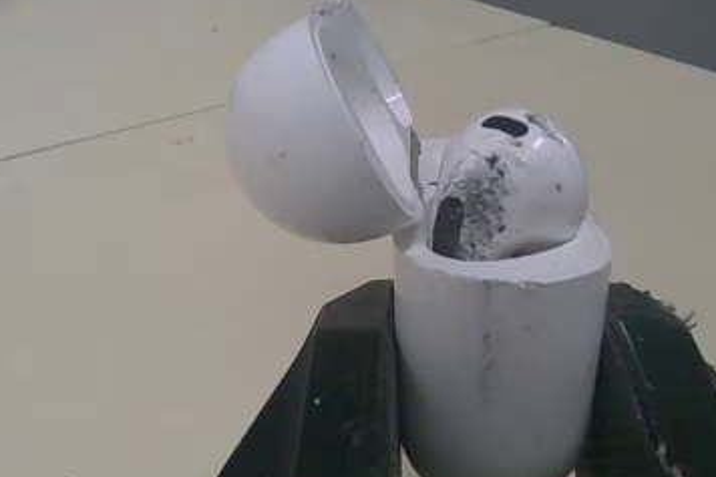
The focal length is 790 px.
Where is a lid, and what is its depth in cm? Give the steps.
Position in the image: (322, 121)
Opposite edges: (271, 38), (371, 238)
Apparent span = √((371 − 271)² + (238 − 38)²) = 224 px
Actual span ≈ 2.0 cm
Distance = focal length × actual span ÷ apparent span = 790 × 2.0 ÷ 224 = 7.1 cm
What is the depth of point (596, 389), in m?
0.077
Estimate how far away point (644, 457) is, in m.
0.065
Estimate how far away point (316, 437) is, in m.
0.065
